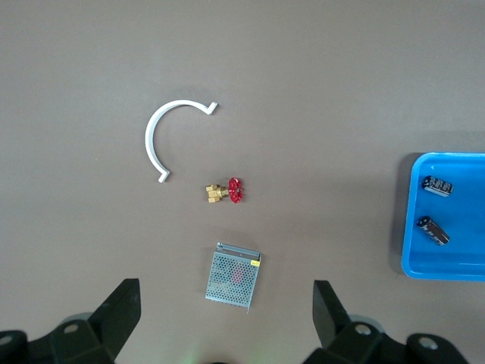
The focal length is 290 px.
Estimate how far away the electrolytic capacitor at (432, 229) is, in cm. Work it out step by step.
Actual span: about 6.9 cm
Endpoints: (420, 218), (446, 242)
Span in the image = sqrt((446 - 420)^2 + (242 - 218)^2) = 35 px
Depth = focal length * actual span / span in the image = 290 * 6.9 / 35 = 57.2 cm
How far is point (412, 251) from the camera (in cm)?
63.0
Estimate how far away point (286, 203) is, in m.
0.630
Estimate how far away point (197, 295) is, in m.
0.676
